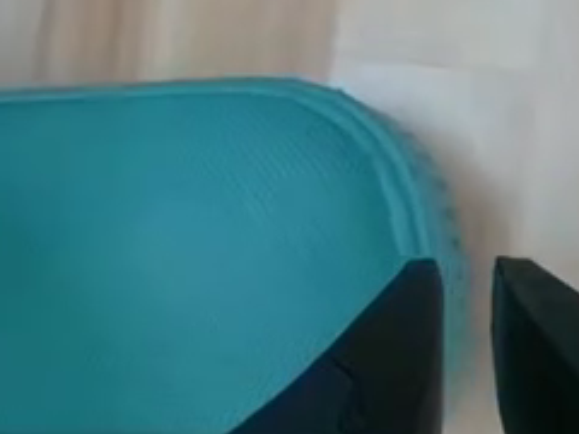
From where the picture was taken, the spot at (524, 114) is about 15 centimetres away.
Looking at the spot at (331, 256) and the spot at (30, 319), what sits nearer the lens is the spot at (331, 256).
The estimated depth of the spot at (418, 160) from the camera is 16 centimetres.
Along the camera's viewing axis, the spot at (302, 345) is 16 centimetres out.
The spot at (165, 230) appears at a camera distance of 17 centimetres.
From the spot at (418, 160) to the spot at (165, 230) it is 6 centimetres.
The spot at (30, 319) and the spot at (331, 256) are 7 centimetres apart.
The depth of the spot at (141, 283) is 18 centimetres.
